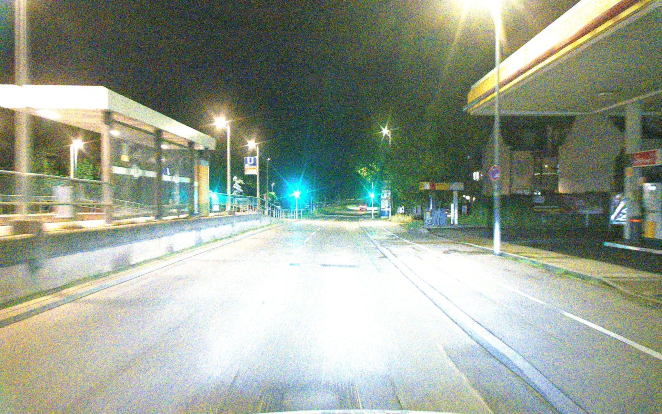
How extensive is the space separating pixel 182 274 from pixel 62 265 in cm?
316

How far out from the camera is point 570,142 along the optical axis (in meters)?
41.3

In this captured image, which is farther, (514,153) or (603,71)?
(514,153)

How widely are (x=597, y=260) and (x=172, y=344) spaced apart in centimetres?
1214

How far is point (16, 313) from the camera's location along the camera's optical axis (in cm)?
731

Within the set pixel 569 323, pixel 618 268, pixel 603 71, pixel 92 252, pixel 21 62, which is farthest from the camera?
pixel 603 71

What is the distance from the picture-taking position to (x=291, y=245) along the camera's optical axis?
71.4ft

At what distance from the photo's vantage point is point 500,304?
26.8ft

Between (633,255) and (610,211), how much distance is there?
15.3 meters

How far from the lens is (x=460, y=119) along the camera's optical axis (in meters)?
35.4

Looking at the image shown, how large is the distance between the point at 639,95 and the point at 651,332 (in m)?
15.0

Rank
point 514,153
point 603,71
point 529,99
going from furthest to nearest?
1. point 514,153
2. point 529,99
3. point 603,71

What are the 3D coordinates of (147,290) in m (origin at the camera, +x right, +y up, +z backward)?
(-3.43, -1.50, -10.11)

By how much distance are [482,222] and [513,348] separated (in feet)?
102

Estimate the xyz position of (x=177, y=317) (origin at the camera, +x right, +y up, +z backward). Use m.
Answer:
(-2.16, -1.48, -7.55)

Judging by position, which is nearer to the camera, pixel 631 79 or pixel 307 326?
pixel 307 326

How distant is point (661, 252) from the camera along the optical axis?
1696 centimetres

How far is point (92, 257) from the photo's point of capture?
419 inches

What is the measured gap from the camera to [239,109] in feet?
240

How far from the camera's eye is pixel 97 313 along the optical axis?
8055 millimetres

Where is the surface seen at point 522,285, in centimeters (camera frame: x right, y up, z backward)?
(337, -141, -1008)

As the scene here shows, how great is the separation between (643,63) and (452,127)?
21407 millimetres

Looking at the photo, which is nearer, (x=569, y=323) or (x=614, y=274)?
(x=569, y=323)
